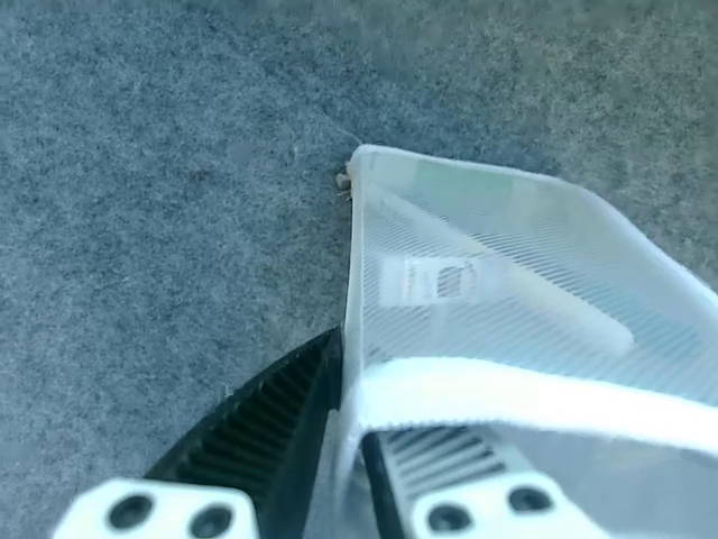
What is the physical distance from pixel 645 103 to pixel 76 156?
1.000ft

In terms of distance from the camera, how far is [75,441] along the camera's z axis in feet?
0.860

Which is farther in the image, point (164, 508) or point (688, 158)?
point (688, 158)

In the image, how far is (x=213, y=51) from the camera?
0.268m

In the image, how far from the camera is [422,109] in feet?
0.890

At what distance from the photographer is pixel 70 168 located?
26.5 cm

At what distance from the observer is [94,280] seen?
0.264 metres

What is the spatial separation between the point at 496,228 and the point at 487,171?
3.8 centimetres

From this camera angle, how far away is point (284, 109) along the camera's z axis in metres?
0.269

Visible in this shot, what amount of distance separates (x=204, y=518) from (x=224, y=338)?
199 millimetres

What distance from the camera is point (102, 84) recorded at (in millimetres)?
266

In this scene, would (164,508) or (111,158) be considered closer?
(164,508)

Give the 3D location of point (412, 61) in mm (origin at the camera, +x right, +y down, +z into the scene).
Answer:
(28, -113, 272)

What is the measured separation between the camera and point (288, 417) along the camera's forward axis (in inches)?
3.94

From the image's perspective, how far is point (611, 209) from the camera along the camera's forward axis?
10.67 inches

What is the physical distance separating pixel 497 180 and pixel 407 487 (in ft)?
0.696

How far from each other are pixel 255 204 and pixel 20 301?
0.130m

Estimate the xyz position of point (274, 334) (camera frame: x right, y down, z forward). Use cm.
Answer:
(-4.5, 3.2, 26.7)

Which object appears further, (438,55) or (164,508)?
(438,55)

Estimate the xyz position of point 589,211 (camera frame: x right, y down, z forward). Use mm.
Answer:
(120, -32, 266)
